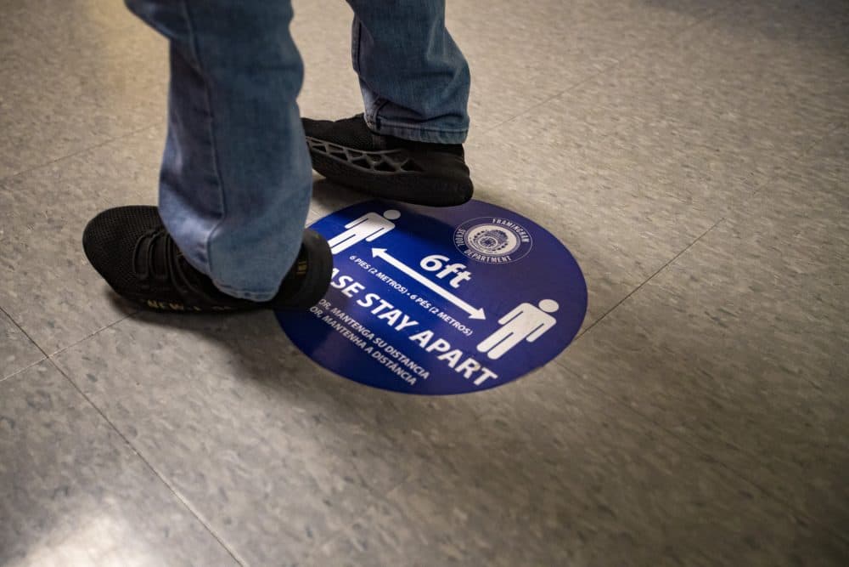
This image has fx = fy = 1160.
### The black sneaker at (179, 281) and the round floor sticker at (440, 297): which is the larger item?
The round floor sticker

### Can you measure the round floor sticker at (440, 297) to the black sneaker at (179, 281)? A rough figure will do.
0.3 m

### What's the z-distance of the black sneaker at (179, 281) from the camera? A rough figure will do.
1.2 m

### What gripper opening do I need for the black sneaker at (179, 281)? A rough figure will do.
0.1 m

